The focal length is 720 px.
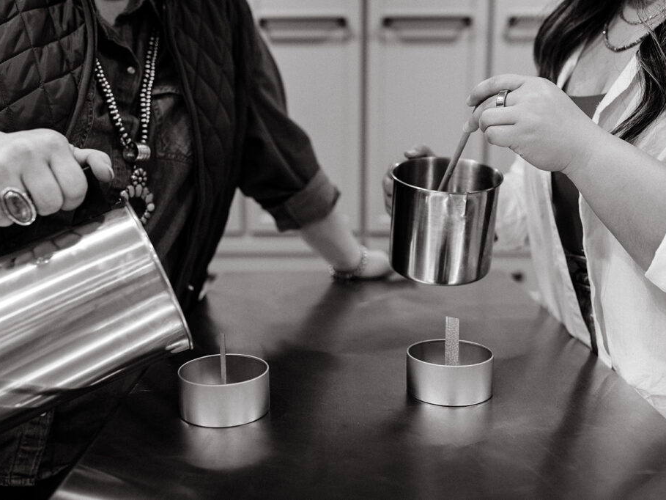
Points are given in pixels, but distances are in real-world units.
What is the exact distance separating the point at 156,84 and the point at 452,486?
0.64 m

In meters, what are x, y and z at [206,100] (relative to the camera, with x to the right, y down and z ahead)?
(-0.17, -0.20, 0.96)

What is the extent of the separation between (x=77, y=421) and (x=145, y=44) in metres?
0.48

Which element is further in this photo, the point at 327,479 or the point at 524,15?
the point at 524,15

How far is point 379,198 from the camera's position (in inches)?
87.1

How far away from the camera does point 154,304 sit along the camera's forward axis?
59 centimetres

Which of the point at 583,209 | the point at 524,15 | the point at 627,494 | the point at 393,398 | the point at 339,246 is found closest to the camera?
the point at 627,494

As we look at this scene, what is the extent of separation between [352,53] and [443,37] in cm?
26

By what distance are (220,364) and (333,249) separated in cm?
47

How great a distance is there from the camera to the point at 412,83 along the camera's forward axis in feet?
6.97

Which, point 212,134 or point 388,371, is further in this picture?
point 212,134

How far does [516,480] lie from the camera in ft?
1.80

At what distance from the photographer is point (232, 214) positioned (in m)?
2.23

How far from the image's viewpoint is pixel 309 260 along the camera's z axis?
7.55 ft

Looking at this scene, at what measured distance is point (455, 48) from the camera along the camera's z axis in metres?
2.09

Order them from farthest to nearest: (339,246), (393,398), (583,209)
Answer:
(339,246), (583,209), (393,398)

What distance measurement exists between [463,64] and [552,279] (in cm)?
124

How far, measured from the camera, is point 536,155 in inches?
29.3

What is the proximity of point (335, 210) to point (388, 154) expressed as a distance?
1.02 metres

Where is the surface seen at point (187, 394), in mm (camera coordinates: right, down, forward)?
(-129, 128, 639)

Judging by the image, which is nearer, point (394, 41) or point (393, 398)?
point (393, 398)

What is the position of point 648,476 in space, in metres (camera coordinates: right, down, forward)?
(0.24, 0.17, 0.56)

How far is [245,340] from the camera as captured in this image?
0.87m
